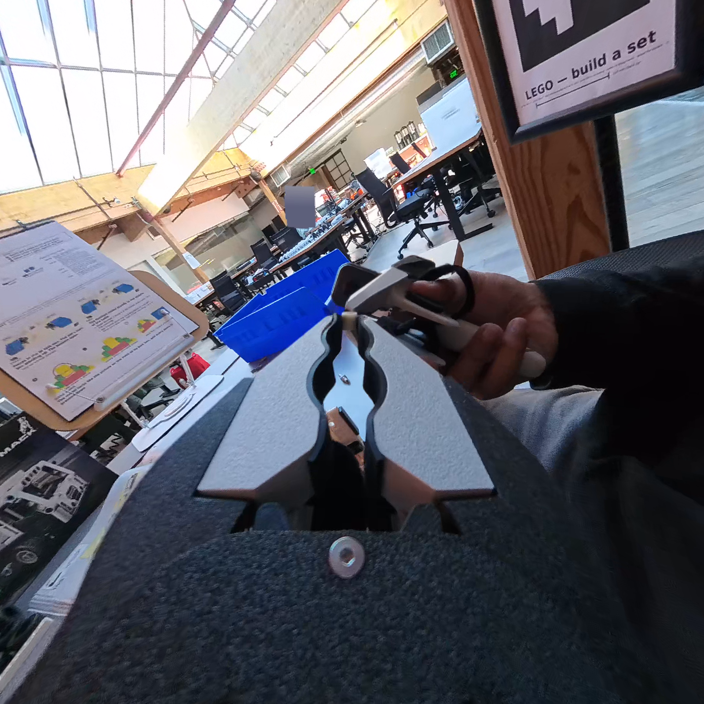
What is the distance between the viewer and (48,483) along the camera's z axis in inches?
18.67

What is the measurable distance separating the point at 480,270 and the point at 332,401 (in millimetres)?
2227

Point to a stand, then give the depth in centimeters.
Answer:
(169,293), 69.7 centimeters

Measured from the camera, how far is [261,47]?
449.2cm

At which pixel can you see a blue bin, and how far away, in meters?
(282, 320), 0.595 meters

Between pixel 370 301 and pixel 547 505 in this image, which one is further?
pixel 370 301

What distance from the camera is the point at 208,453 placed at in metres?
0.07

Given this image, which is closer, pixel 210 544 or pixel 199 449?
pixel 210 544

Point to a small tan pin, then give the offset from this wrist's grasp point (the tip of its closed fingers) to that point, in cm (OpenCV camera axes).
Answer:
(349,318), offset (-0.1, -0.1, -1.5)

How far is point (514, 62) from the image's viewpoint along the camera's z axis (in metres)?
0.44

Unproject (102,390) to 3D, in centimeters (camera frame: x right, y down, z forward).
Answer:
(-46.8, 7.3, 55.4)

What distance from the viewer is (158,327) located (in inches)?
25.54

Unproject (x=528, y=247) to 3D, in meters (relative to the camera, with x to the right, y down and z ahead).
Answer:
(0.428, -0.253, 0.714)

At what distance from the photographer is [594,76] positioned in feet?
1.23

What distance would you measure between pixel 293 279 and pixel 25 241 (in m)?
0.58

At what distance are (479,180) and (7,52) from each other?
652.1cm

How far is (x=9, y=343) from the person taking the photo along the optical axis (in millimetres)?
540

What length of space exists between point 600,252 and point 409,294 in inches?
28.86

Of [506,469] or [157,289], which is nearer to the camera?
[506,469]

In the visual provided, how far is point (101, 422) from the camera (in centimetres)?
165.2
